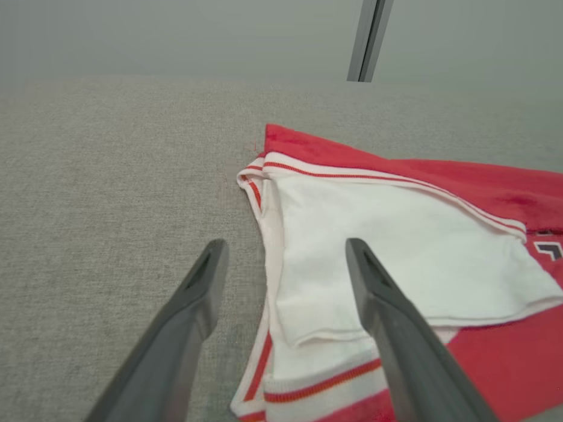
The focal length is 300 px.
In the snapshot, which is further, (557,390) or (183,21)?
(183,21)

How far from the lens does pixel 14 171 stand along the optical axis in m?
0.21

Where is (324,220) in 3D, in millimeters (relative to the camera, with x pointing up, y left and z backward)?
(-5, -23, -160)

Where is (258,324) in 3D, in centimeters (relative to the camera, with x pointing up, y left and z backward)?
(-5.4, 1.1, -13.7)

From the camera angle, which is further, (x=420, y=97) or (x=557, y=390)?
(x=420, y=97)

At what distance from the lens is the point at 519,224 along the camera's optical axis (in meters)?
0.18

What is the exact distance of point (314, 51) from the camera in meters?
0.64

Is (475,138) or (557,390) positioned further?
(475,138)

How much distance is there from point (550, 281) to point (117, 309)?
8.96 inches

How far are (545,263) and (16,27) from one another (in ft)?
2.79

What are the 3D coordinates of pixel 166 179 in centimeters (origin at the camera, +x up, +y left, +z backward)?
(2.1, 7.8, -20.5)

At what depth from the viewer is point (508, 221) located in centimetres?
18.5

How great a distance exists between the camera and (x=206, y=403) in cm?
11.4

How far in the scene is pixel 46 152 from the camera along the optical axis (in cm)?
22.4

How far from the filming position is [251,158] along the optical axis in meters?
0.23

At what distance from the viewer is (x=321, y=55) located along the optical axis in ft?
2.13

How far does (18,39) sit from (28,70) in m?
0.06

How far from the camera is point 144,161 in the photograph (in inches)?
8.60

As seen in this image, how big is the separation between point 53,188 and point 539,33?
0.95m

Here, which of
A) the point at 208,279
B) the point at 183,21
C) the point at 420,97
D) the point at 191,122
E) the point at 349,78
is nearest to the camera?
the point at 208,279

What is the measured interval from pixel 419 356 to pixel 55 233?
19.0cm

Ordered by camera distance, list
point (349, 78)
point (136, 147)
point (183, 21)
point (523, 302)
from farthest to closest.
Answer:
1. point (349, 78)
2. point (183, 21)
3. point (136, 147)
4. point (523, 302)

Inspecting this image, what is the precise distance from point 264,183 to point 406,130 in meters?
0.17
